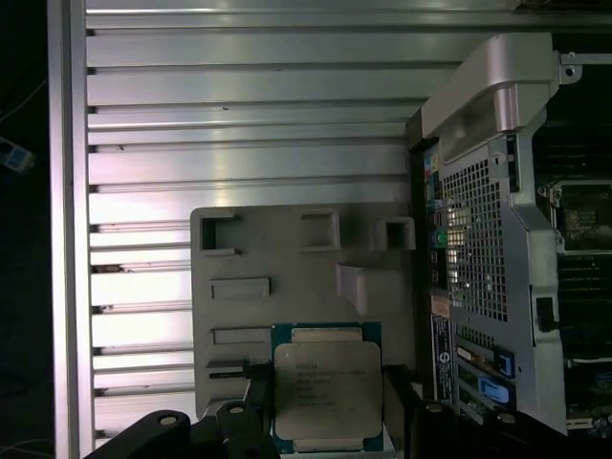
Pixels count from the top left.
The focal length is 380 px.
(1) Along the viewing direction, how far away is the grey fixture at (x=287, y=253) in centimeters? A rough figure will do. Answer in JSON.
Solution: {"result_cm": 37}
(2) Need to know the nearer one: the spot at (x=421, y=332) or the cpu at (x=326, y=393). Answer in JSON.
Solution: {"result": "cpu at (x=326, y=393)"}
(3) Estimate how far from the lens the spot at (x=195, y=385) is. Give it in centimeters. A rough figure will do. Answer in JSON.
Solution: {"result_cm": 36}
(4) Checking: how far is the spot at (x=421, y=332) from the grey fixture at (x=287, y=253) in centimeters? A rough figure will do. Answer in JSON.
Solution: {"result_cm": 15}
